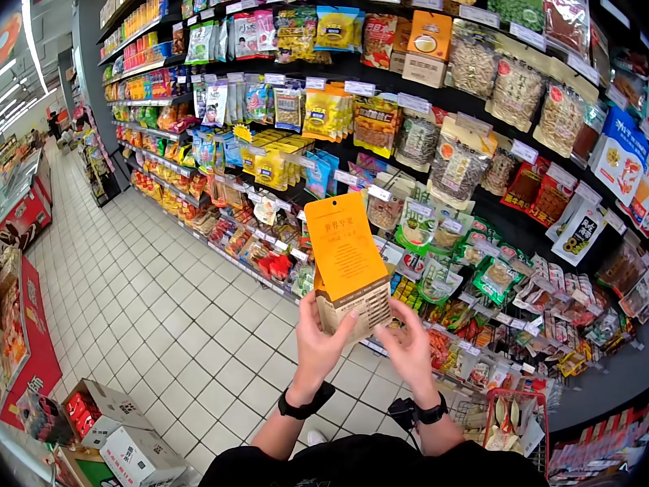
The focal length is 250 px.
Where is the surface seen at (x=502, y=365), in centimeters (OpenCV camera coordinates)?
(116.1, 79.3, 118.7)

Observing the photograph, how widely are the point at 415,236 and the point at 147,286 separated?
201.0cm

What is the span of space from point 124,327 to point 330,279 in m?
2.00

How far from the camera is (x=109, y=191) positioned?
2.37 metres

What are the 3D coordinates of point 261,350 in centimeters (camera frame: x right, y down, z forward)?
(-40.5, 69.9, 149.8)

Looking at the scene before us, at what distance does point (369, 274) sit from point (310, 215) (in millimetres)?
129

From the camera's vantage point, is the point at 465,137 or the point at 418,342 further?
the point at 465,137

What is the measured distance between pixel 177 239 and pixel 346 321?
2.25 metres

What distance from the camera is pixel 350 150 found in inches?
41.96

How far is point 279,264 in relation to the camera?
1.59 metres

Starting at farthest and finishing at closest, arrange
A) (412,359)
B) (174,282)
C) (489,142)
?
(174,282) → (489,142) → (412,359)

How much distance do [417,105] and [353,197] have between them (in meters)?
0.41

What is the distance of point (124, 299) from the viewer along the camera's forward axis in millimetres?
1579

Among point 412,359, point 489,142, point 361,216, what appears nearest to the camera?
point 412,359

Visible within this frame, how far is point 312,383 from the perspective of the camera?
33.5cm

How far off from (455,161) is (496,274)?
0.53 m

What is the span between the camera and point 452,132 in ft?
2.10

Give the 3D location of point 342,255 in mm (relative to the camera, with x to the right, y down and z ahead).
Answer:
(28, 18, 382)

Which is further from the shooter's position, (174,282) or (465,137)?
(174,282)

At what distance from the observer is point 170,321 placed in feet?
5.01

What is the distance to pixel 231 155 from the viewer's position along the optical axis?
1.29m

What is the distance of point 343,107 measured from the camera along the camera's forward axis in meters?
0.79

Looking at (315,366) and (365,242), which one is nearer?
(315,366)
